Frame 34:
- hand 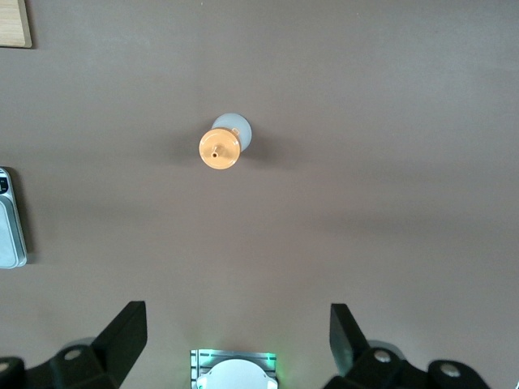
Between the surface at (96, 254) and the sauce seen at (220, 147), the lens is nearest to the sauce seen at (220, 147).
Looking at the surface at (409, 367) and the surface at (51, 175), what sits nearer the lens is the surface at (409, 367).
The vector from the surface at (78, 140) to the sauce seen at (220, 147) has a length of 12.7 in.
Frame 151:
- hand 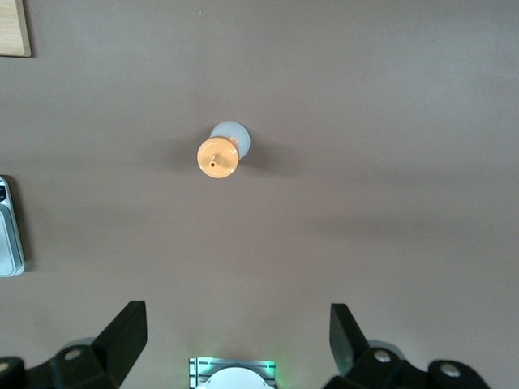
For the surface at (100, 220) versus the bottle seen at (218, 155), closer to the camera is the bottle seen at (218, 155).
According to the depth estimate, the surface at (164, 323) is 26.6 in from the camera.
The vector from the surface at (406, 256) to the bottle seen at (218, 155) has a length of 17.4 in.
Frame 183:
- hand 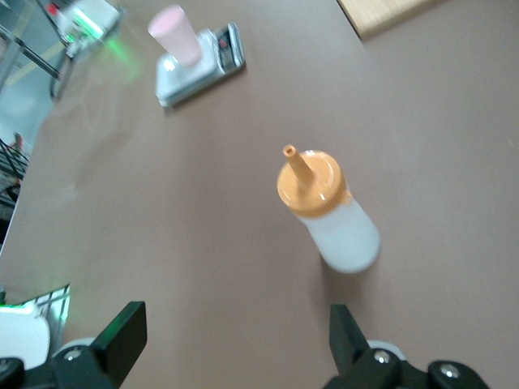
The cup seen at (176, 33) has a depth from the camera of 22.9 in.
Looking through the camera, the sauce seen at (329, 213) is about 9.8 in away.
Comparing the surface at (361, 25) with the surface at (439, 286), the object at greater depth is the surface at (361, 25).
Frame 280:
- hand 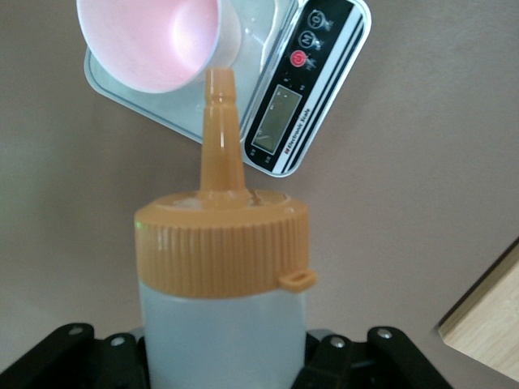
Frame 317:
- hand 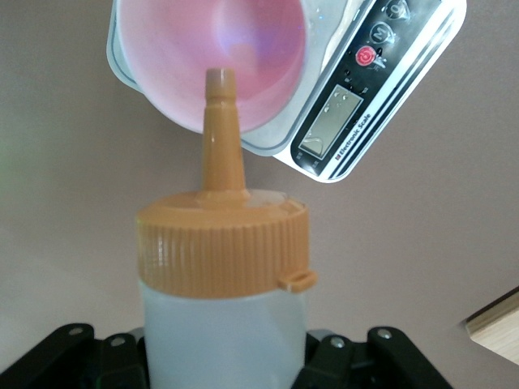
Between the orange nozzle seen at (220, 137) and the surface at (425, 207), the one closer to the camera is the orange nozzle seen at (220, 137).
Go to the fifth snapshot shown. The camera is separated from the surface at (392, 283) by 12.6 in.
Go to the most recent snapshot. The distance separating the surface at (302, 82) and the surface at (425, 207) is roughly 6.1 in.
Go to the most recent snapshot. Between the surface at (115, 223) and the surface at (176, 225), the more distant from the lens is the surface at (115, 223).
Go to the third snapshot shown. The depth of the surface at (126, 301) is 19.1 in.
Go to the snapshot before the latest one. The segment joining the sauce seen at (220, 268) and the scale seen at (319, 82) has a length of 8.1 in.
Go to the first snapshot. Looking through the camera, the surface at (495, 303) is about 26.1 in away.
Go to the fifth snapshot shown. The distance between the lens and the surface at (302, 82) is 7.9 in.
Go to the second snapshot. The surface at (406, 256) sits 24.5 in from the camera.
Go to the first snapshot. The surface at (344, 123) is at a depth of 21.6 in.
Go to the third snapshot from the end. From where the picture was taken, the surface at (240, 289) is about 16.1 in away.
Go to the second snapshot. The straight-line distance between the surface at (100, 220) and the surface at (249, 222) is 11.4 in.
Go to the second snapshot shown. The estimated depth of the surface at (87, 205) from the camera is 23.4 in.
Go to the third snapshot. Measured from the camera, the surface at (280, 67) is 22.7 in away.
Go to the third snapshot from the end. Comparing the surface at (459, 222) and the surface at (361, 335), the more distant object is the surface at (459, 222).
